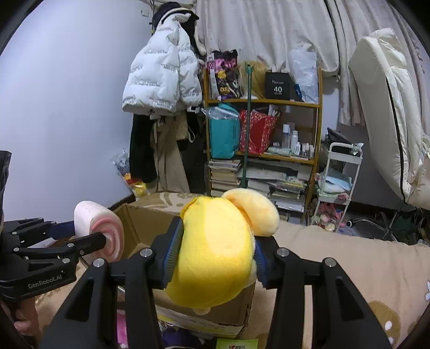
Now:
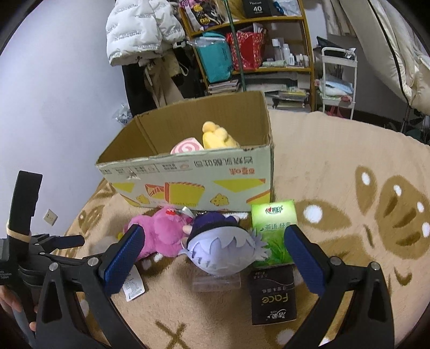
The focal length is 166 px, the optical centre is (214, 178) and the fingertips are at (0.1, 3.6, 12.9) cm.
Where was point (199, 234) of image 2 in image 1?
out of view
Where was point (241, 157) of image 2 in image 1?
[215, 325]
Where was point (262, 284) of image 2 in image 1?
out of view
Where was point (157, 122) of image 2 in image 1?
[144, 220]
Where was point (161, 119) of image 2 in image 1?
[149, 219]
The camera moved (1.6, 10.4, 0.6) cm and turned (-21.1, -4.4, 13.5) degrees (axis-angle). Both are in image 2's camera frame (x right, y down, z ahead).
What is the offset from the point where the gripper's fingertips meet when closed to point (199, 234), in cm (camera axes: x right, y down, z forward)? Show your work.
Match in image 1: out of view, so can't triangulate
Depth by eye ≈ 15.4 cm
Right of the camera ≈ -1.4 cm
Down from the camera ≈ 5.4 cm
Offset = (right, down, depth) − fingertips = (-1.4, 5.4, 15.4) − (0.1, 3.6, 12.9) = (-1.5, 1.8, 2.5) cm
Between the fingers? no
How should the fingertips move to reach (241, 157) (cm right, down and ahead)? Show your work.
Match in image 1: (215, 325)
Lens distortion: too large to triangulate
Depth by eye ≈ 14.6 cm
Right of the camera = (x − centre x) × depth / focal length = (241 − 214) × 14.6 / 166 = 2.4 cm
Down from the camera = (y − centre y) × depth / focal length = (157 − 178) × 14.6 / 166 = -1.8 cm
Offset = (right, down, depth) − fingertips = (2.4, -1.8, 14.6) − (0.1, 3.6, 12.9) = (2.3, -5.4, 1.7) cm
Between the fingers? no
